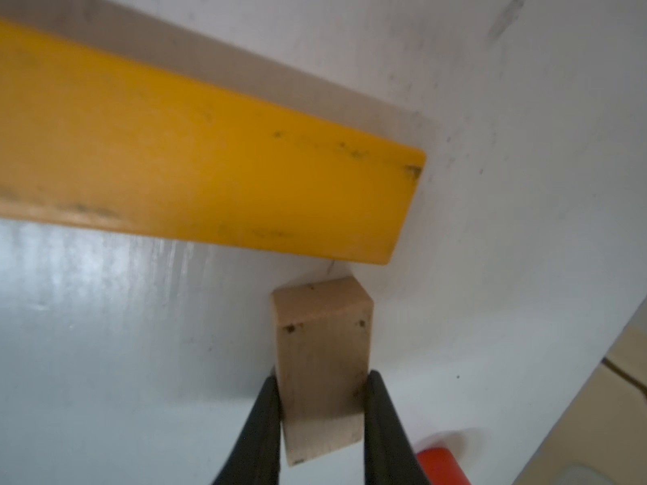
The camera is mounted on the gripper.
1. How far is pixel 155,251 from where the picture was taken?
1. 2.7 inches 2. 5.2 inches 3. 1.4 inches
1
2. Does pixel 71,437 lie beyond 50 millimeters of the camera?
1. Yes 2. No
1
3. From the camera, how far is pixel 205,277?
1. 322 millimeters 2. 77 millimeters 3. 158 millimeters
2
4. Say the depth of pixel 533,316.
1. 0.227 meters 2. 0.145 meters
2
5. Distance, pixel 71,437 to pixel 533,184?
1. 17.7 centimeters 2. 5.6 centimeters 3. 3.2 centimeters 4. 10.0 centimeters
1
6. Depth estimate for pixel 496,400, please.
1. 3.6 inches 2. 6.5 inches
2
